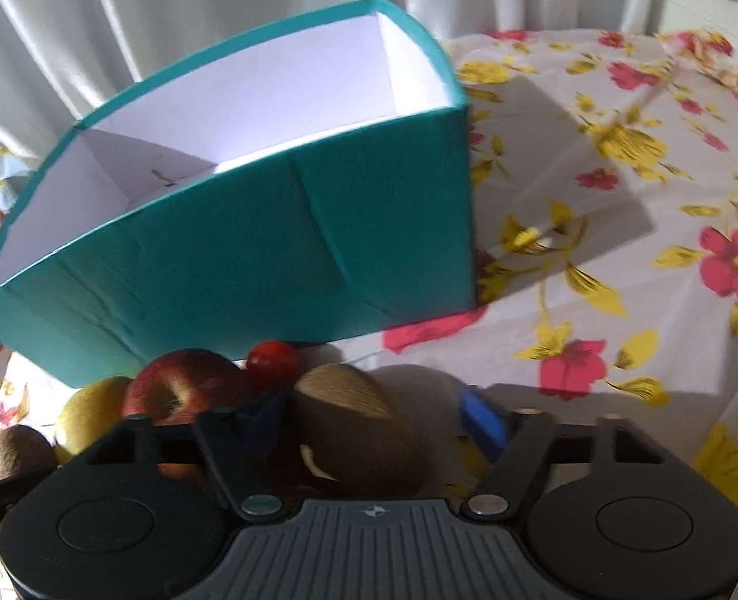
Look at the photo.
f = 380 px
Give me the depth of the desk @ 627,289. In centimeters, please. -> roughly 17 centimeters
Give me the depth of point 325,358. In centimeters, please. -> roughly 19 centimeters
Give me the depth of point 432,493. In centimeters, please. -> roughly 14 centimeters
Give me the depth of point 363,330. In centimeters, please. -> roughly 18 centimeters
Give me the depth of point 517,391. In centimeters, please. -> roughly 16 centimeters
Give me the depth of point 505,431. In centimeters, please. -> roughly 9 centimeters
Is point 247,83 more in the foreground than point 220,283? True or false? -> false
